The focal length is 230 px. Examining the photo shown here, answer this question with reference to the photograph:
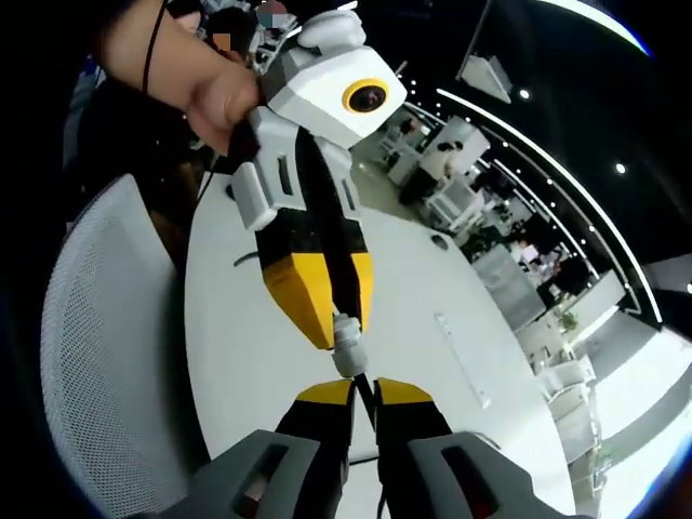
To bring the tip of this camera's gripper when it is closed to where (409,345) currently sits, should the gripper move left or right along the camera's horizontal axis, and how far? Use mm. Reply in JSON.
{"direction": "right", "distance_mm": 109}

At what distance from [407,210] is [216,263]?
11.319 ft

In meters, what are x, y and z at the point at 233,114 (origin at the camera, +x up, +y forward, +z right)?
(0.091, 0.097, -0.073)

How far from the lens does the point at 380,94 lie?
0.105 meters

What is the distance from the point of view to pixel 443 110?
179.10 inches

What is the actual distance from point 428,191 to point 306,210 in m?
3.591

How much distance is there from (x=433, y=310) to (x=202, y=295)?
0.556m

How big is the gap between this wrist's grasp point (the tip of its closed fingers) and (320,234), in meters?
0.086

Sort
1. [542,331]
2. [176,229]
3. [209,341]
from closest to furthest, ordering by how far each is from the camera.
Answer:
[209,341] < [176,229] < [542,331]

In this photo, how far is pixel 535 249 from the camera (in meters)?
2.593

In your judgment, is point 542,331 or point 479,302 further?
point 542,331

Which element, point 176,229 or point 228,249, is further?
point 176,229

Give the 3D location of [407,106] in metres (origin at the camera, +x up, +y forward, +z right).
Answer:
(4.042, 4.562, 1.249)

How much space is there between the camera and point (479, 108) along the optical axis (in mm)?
3402

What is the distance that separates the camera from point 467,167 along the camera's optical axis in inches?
181.89

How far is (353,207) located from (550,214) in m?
6.177

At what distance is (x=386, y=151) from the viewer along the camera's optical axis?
4.198 meters

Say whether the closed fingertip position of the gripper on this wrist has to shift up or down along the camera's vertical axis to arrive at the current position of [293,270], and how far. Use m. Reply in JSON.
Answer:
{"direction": "up", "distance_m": 0.061}

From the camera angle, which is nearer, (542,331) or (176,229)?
(176,229)

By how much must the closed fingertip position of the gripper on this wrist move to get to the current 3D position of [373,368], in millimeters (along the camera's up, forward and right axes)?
(-114, 252, 25)

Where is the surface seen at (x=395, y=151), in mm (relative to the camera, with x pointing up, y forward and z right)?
(2306, 4062, 755)

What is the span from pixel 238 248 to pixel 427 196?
342.5cm

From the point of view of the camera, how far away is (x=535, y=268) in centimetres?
261.8

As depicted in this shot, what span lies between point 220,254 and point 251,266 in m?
0.062

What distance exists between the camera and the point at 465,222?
2.819m

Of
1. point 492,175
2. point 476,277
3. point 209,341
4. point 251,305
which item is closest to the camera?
point 209,341

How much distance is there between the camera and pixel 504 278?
1001 millimetres
